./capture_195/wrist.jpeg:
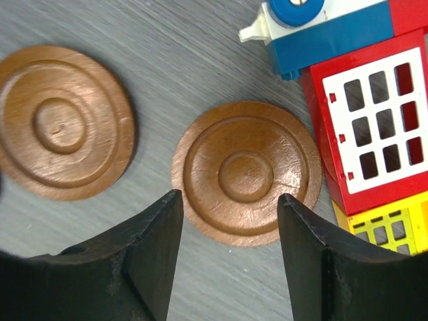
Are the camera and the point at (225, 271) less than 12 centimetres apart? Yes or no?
No

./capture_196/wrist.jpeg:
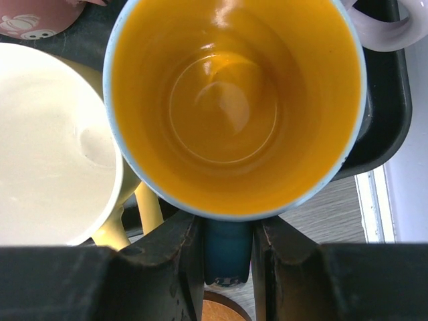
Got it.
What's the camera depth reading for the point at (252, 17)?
The estimated depth of the point at (252, 17) from the camera is 10.8 centimetres.

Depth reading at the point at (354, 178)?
The point at (354, 178) lies at roughly 21.4 centimetres from the camera.

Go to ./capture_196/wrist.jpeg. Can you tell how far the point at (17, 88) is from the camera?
Measured from the camera, the point at (17, 88) is 13.6 centimetres away.

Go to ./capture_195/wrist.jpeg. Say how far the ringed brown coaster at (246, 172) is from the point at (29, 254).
The ringed brown coaster at (246, 172) and the point at (29, 254) are 19.3 centimetres apart.

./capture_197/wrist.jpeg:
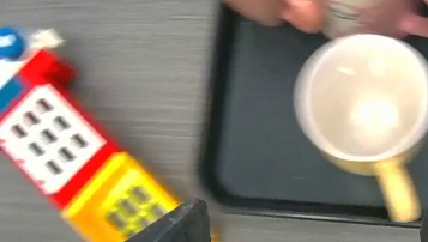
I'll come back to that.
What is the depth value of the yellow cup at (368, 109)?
The distance from the camera to the yellow cup at (368, 109) is 32.6 centimetres.

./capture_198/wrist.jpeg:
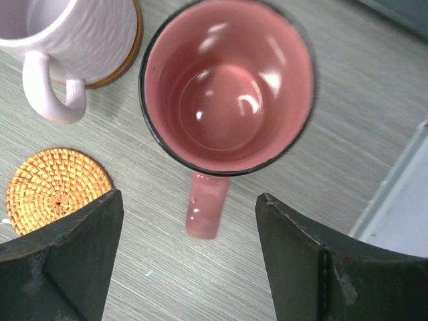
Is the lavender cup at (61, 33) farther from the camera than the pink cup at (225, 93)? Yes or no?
No

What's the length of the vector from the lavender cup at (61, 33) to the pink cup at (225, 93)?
As the crow flies, the lavender cup at (61, 33) to the pink cup at (225, 93) is 12.6 centimetres.

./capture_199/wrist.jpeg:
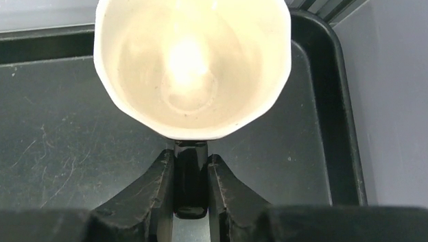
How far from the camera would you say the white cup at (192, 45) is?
Along the camera's viewing axis, the white cup at (192, 45) is 13.8 centimetres out.

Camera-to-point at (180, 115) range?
Measured from the camera, the point at (180, 115) is 13.0 centimetres away.

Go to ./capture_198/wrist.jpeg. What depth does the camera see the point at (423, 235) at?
Measured from the camera, the point at (423, 235) is 27.5 centimetres away.

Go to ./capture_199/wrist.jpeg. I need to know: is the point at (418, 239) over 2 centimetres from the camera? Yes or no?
Yes

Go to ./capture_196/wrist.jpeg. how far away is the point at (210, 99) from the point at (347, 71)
The point at (210, 99) lies at a distance from the point at (347, 71) of about 6.4 centimetres.

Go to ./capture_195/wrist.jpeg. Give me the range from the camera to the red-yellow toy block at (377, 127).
The camera sees the red-yellow toy block at (377, 127) at a depth of 16.0 centimetres.

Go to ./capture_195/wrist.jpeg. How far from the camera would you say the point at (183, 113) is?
The range from the camera to the point at (183, 113) is 21.2 centimetres.

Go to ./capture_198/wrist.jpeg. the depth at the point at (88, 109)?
The point at (88, 109) appears at a camera distance of 26.4 centimetres.

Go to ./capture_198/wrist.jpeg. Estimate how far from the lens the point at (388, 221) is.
The distance between the lens and the point at (388, 221) is 27.5 centimetres.

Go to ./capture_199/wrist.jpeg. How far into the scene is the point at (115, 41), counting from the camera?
Measured from the camera, the point at (115, 41) is 11.4 centimetres away.

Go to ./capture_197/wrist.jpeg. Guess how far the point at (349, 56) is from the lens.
Relative to the camera, the point at (349, 56) sits at a depth of 32.1 centimetres.

